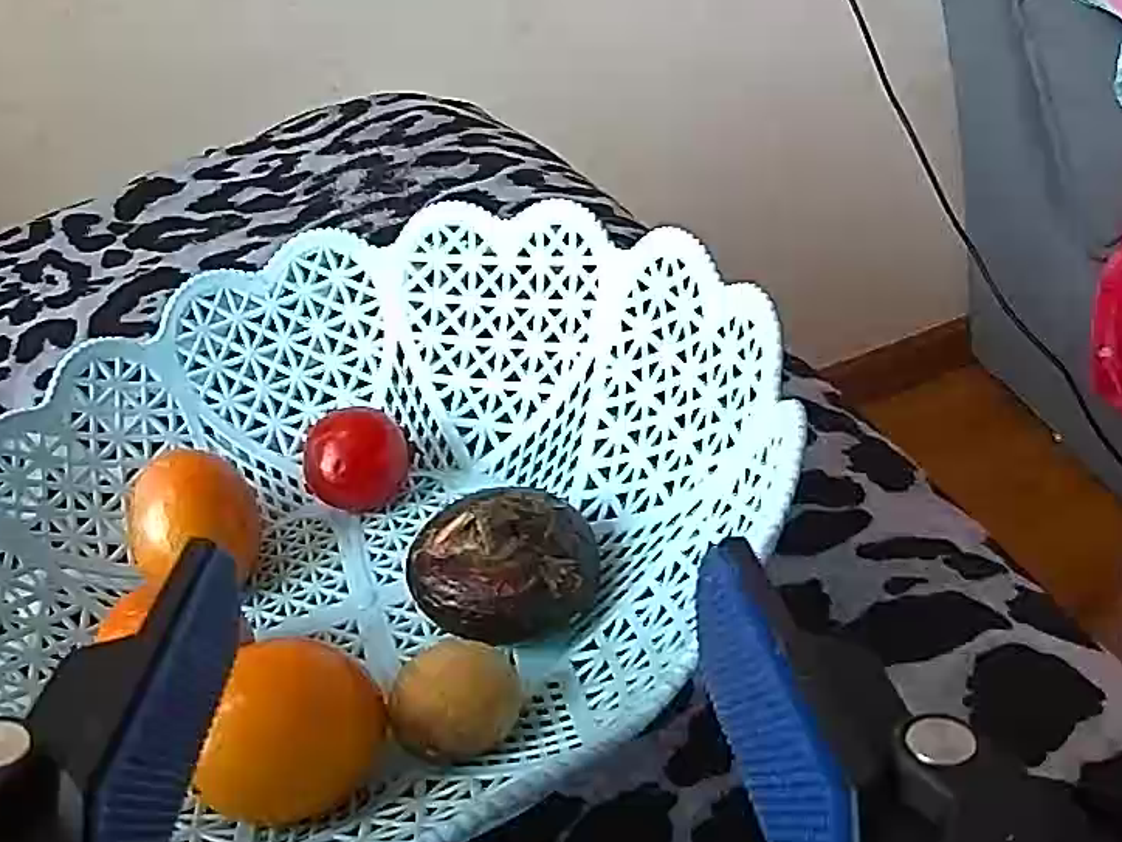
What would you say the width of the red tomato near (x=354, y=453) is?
1.1 in
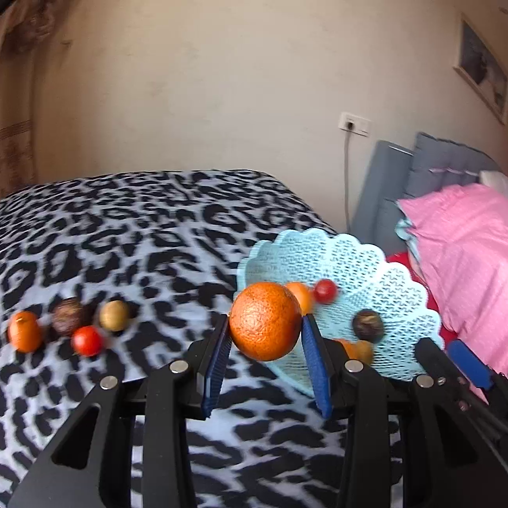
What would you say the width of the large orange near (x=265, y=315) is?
1.4 in
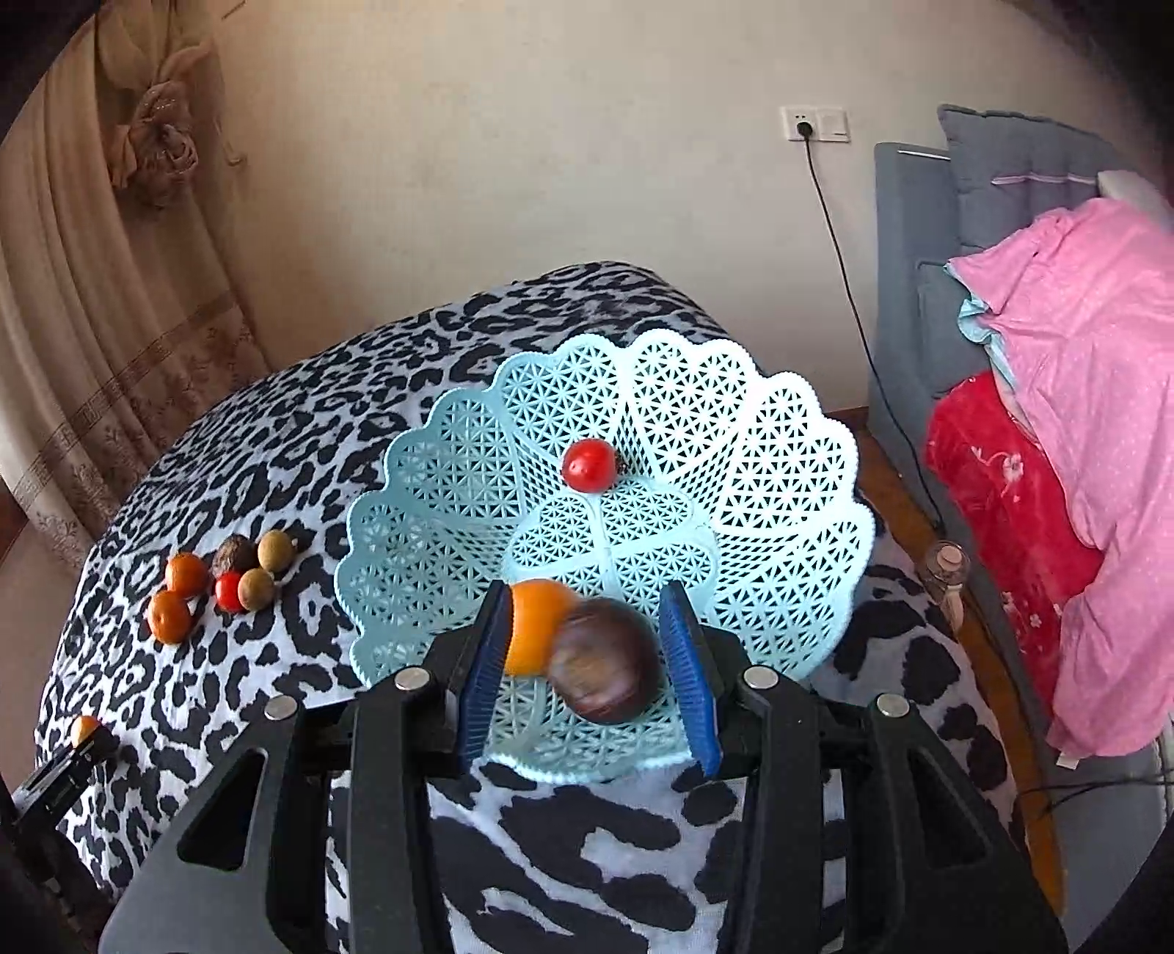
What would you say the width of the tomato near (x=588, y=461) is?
1.1 in
